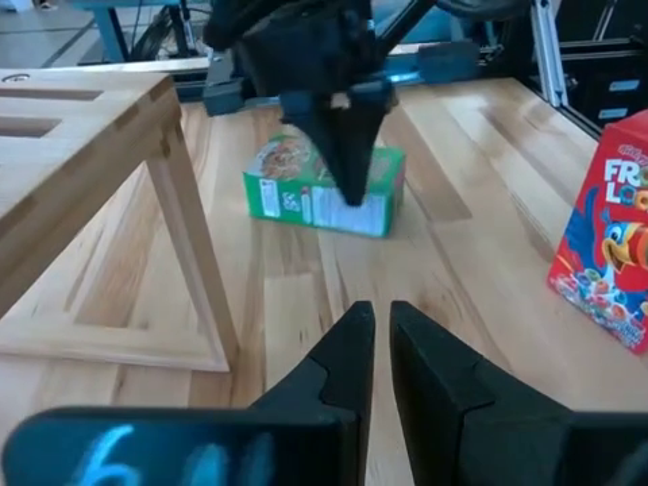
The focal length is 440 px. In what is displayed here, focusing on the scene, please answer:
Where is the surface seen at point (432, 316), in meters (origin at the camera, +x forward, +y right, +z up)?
(0.283, 0.071, -0.048)

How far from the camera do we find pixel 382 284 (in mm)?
308

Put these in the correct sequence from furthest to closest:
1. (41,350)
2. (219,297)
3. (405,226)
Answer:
1. (405,226)
2. (41,350)
3. (219,297)

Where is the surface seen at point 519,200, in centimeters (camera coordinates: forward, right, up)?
(37.8, 17.3, 3.8)

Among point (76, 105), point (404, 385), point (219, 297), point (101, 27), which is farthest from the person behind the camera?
point (101, 27)

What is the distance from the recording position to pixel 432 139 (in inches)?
18.65

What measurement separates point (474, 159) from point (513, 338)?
0.740 ft

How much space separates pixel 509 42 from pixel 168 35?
80.93 inches

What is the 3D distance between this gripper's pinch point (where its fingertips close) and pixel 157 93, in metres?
0.12

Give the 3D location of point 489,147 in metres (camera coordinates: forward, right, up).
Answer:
(0.454, 0.175, 0.101)

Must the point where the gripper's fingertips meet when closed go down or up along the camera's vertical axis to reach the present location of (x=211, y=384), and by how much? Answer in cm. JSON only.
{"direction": "down", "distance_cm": 6.1}

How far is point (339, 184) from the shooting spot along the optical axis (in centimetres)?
30.8

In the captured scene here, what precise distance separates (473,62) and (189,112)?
400mm

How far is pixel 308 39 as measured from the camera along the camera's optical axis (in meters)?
0.23

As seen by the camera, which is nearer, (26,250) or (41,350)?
(26,250)

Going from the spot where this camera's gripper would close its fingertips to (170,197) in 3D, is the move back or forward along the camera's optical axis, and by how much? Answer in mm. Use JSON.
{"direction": "forward", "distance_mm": 84}

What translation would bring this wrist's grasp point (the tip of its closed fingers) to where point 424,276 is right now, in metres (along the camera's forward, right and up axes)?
(0.203, 0.057, -0.004)

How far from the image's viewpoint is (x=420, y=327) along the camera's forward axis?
8.8 cm

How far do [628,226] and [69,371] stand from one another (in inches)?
13.01

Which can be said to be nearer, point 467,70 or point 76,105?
point 76,105

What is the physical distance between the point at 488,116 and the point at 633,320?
1.094 feet

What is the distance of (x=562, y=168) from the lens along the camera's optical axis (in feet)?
1.36

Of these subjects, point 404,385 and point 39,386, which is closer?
point 404,385

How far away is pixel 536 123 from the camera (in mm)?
494

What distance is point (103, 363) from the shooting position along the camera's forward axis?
0.27 metres

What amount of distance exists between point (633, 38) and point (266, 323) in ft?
2.35

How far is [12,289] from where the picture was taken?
106 millimetres
